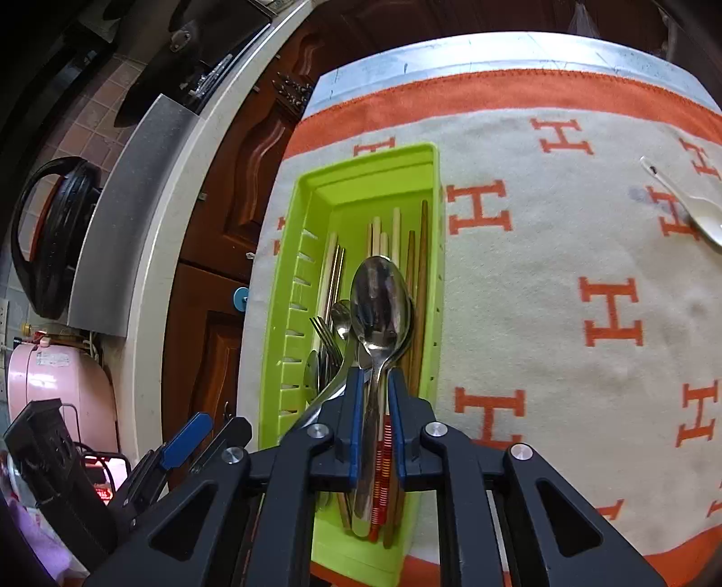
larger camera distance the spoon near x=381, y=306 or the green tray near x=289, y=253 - the green tray
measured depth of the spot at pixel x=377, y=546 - 159 millimetres
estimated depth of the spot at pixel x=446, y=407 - 170 millimetres
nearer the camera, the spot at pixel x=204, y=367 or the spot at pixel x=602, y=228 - the spot at pixel x=602, y=228
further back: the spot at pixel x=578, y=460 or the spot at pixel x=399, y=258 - the spot at pixel x=399, y=258
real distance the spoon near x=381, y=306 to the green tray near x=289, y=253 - 88 millimetres
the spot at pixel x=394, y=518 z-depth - 159 millimetres
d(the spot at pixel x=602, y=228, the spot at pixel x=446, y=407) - 168 millimetres
